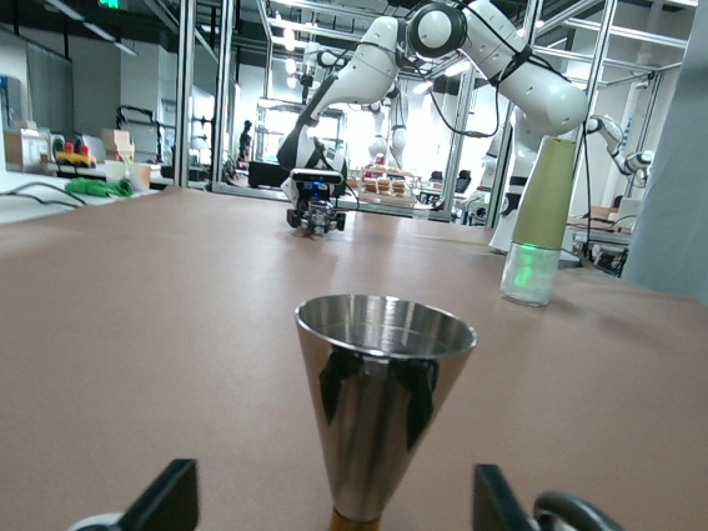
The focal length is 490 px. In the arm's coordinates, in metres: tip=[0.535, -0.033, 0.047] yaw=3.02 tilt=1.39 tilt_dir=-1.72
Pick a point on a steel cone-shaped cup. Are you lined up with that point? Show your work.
Steel cone-shaped cup: at (386, 400)
Going straight down, the gripper lands at: (335, 488)
Offset right in the picture ≈ 0.014 m
Offset up in the picture ≈ 0.005 m
Picture right, in the arm's axes = (cos(yaw), sin(yaw)) = (cos(3.02), sin(3.02)) = (-0.993, 0.121)
Picture up, in the arm's axes = (-sin(yaw), cos(yaw)) = (-0.121, -0.993)
Move = offset right * picture right + offset up * picture up = 0.014 * (-0.993, 0.121) + 0.005 * (-0.121, -0.993) = (-0.015, -0.003) m
New position = tip + move = (0.535, -0.033) + (-0.015, -0.003) = (0.520, -0.036) m
Length of the move = sqrt((-0.015)^2 + (-0.003)^2) = 0.015 m
Lined up (within 0.02 m)? 0.015 < 0.02, so yes
